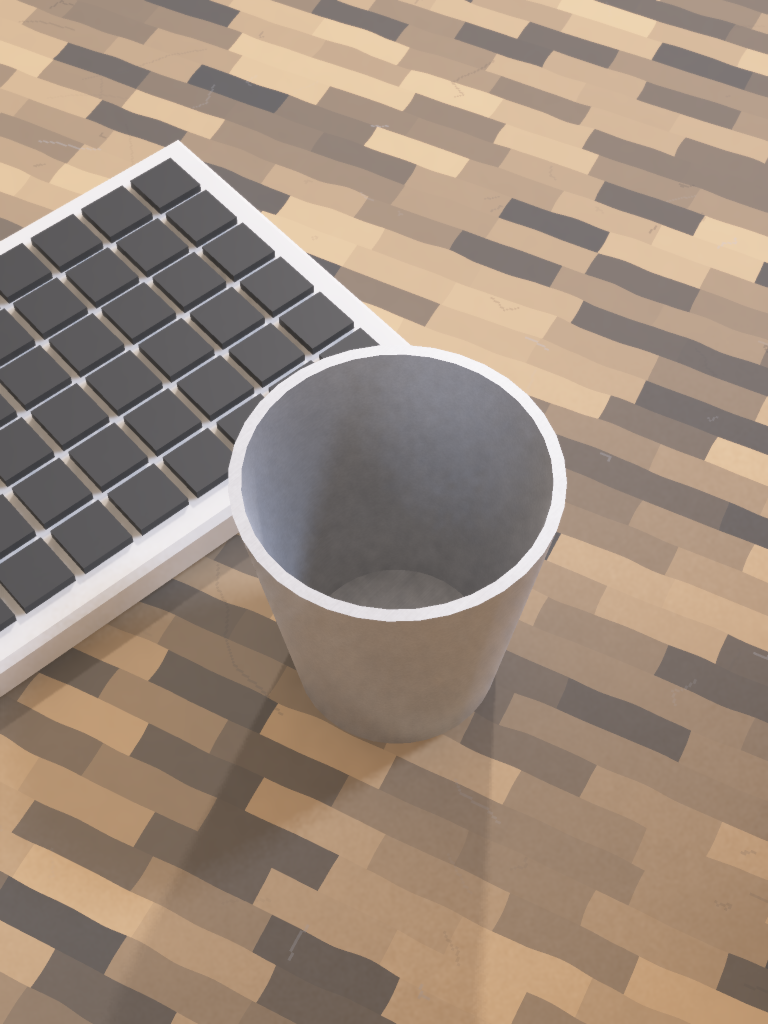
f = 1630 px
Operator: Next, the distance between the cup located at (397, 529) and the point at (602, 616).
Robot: approx. 2.4 in
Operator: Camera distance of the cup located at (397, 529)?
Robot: approx. 17.3 in
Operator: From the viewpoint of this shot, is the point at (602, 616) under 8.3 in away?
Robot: no
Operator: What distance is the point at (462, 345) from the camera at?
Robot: approx. 19.8 in
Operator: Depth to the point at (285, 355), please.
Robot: approx. 18.9 in
